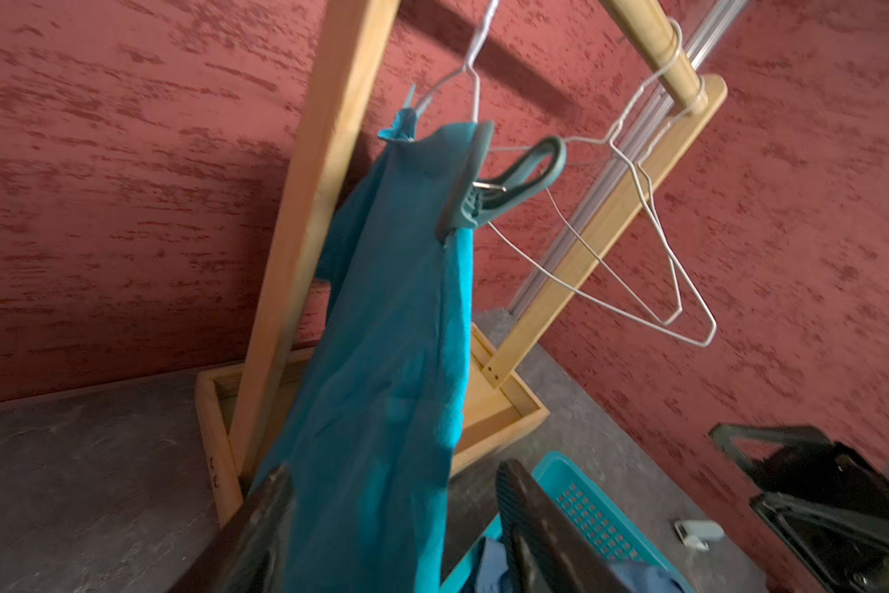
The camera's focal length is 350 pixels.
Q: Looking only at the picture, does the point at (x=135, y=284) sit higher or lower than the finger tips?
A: Higher
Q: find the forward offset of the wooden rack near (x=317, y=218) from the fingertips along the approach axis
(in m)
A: 0.149 m
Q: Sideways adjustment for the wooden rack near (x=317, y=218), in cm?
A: Left by 4.9 cm
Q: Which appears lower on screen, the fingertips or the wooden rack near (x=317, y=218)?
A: The fingertips
